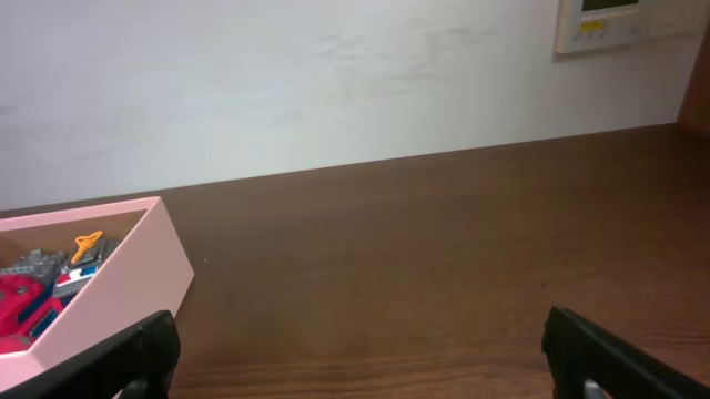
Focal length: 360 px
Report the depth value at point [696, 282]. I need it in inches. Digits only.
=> 12.4
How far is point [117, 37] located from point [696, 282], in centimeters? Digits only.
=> 75.3
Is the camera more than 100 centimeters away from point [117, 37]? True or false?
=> False.
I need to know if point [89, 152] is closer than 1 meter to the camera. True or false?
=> True.
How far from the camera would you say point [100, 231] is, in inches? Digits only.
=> 14.5
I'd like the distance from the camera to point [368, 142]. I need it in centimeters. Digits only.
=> 62.0
